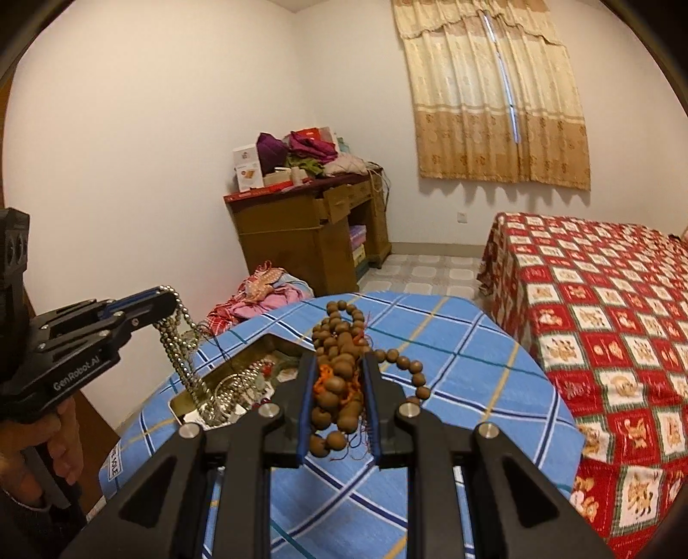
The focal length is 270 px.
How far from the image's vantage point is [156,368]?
1.051 m

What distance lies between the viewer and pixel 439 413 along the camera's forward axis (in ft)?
0.859

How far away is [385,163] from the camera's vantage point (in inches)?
78.83

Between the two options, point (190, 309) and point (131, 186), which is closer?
point (131, 186)

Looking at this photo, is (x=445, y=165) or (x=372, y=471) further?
(x=445, y=165)

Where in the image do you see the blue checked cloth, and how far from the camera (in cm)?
(452, 357), 33.3 cm

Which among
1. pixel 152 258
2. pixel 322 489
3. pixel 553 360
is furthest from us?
pixel 152 258

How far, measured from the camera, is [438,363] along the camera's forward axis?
1.087 feet

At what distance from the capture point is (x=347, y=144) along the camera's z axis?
6.689 ft

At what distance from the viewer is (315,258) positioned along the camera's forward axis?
4.397 feet

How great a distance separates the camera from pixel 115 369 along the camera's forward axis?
842 millimetres

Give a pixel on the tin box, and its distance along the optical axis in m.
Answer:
(228,383), 0.355 m

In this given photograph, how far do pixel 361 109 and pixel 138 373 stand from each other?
241.3 cm

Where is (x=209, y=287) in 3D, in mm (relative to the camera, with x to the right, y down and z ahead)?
(-695, -36, 1339)

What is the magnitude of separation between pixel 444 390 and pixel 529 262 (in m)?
0.516

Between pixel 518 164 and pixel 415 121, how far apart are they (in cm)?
87.6

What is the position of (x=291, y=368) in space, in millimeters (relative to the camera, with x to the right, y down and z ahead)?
(-67, 113, 385)

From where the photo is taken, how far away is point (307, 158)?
1.467 m

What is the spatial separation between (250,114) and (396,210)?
1.425 metres
